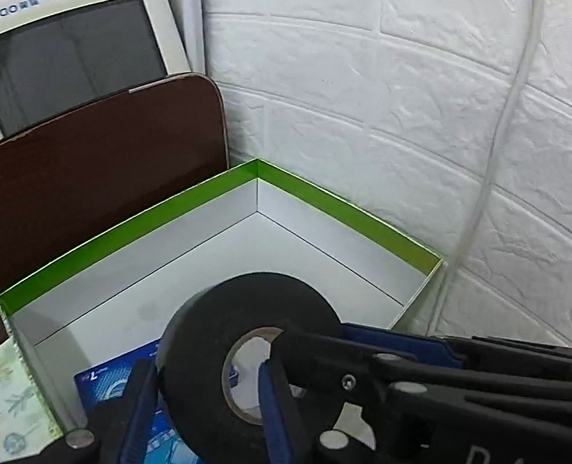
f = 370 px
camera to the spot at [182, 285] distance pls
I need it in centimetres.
31.1 centimetres.
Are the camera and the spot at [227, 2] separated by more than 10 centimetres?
Yes.
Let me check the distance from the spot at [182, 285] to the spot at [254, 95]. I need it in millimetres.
186 millimetres.
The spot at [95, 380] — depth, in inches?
8.3 inches.
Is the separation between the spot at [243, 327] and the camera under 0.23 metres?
Yes.
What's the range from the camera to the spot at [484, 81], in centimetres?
19.5 centimetres.
